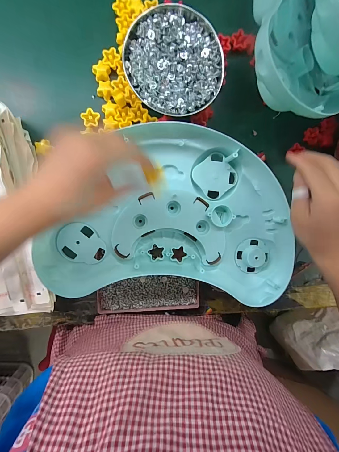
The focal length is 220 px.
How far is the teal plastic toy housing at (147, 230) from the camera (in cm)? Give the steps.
Endpoints: (33, 240), (294, 240)
Actual span ≈ 36.3 cm
Apparent span = 294 - 33 = 261 px
Distance = focal length · actual span / apparent span = 220 · 36.3 / 261 = 30.6 cm
